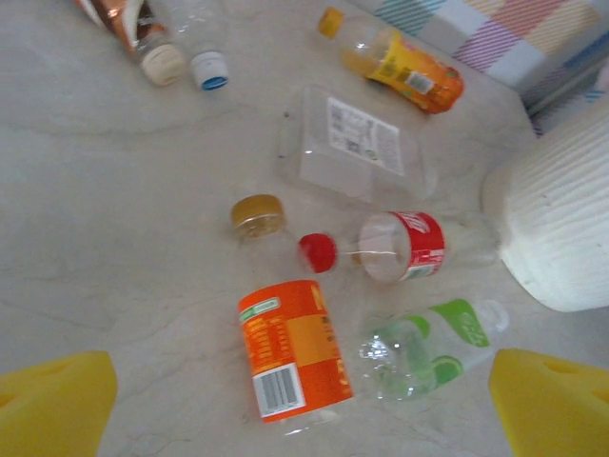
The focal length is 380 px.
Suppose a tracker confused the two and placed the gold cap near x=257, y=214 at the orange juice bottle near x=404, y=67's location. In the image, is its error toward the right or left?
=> right
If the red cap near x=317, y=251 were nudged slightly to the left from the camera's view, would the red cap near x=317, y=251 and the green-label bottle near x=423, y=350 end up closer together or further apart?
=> further apart
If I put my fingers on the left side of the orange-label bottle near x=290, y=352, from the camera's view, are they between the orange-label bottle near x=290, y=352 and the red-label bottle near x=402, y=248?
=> no
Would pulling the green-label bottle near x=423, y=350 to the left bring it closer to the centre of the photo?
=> yes
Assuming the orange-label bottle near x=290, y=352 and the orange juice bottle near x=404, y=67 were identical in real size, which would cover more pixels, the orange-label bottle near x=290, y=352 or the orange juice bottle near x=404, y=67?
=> the orange-label bottle
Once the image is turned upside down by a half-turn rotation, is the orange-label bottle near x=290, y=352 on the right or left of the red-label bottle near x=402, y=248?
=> right
